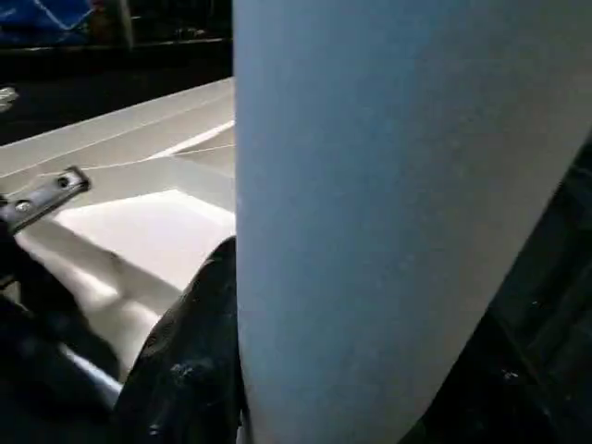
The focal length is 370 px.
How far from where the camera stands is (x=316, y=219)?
0.052 metres

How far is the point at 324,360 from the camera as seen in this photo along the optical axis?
6.1 cm

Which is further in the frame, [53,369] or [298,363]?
[53,369]

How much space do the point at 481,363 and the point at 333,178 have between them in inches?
1.68

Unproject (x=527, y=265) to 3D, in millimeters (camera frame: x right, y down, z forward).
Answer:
(171, 31, 267)

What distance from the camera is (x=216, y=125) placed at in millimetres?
427

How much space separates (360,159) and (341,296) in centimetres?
2.1

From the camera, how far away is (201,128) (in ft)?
1.356

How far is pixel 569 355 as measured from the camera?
208mm

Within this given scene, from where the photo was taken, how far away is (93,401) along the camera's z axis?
17.7 cm

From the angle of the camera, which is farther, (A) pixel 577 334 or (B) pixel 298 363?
(A) pixel 577 334

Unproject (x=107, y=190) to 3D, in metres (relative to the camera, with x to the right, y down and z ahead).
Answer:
(-0.152, -0.028, 0.304)

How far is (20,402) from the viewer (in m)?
0.174

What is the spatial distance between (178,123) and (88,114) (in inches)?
6.20

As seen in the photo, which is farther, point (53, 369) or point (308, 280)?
point (53, 369)

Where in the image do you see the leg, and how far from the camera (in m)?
(398, 213), 0.049 m

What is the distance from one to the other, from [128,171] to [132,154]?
0.055 meters

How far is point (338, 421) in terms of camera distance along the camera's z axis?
2.71 inches
